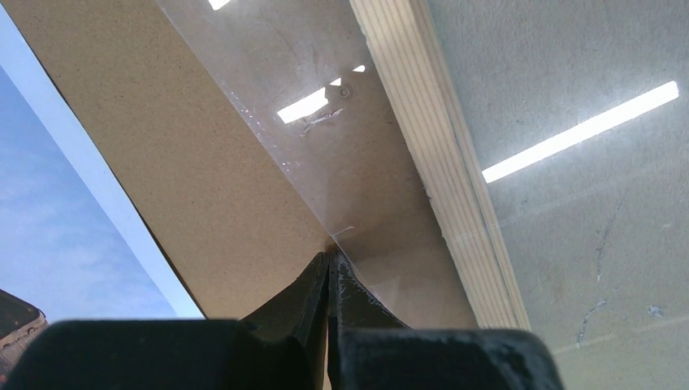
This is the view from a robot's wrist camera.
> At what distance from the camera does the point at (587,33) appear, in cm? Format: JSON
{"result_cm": 10.2}
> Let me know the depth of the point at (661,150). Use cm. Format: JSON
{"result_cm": 11.4}
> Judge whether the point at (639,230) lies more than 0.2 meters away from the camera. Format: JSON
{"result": false}
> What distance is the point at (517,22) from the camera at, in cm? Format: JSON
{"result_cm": 10.3}
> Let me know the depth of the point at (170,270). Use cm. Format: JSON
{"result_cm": 17.2}
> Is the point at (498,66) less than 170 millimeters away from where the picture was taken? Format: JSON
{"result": true}
